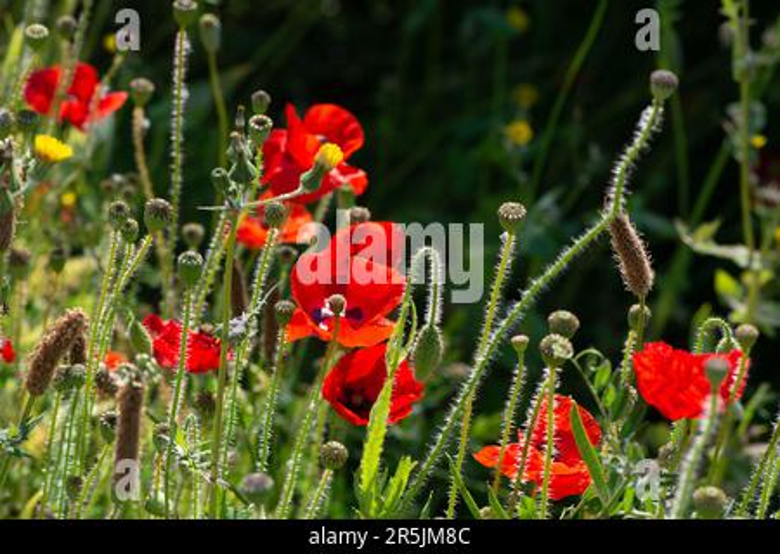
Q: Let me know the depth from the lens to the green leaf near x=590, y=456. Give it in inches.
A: The camera is 34.8 inches from the green leaf near x=590, y=456.
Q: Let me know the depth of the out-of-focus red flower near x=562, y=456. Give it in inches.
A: The camera is 38.2 inches from the out-of-focus red flower near x=562, y=456.
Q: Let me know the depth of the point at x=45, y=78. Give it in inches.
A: The camera is 48.3 inches from the point at x=45, y=78.
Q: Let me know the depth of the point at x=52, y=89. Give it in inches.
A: The camera is 48.3 inches from the point at x=52, y=89.
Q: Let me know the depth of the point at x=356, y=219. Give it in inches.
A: The camera is 39.1 inches from the point at x=356, y=219.
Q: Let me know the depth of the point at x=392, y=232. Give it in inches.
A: The camera is 39.8 inches from the point at x=392, y=232.
